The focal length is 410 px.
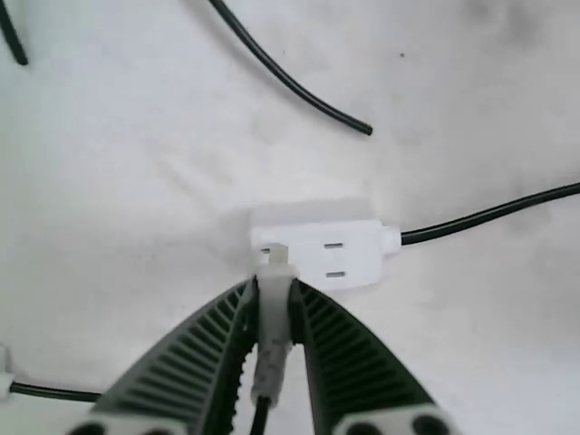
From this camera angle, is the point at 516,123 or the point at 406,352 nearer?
the point at 516,123

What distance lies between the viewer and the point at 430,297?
0.171m

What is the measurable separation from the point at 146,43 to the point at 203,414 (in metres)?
0.097

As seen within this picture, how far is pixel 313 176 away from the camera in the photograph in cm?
14.0

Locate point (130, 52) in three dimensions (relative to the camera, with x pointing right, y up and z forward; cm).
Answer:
(-4.3, 4.6, 11.8)

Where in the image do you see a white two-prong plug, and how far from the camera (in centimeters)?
(274,273), 13.1 centimeters

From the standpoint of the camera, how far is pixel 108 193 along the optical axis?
0.141m

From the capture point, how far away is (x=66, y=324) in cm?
17.1

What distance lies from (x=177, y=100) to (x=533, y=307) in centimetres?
16.7

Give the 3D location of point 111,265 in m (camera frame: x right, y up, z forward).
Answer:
(-0.064, -0.019, 0.156)

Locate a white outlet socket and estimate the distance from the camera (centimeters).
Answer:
(322, 255), 15.7 centimeters

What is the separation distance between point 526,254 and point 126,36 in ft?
0.528

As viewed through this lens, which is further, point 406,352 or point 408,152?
point 406,352

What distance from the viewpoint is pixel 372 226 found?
15.1cm

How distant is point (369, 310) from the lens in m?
0.173

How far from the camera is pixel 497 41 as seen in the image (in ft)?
0.397

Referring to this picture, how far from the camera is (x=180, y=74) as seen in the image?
0.121 metres

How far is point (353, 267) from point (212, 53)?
9.2 cm

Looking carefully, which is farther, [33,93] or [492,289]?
[492,289]
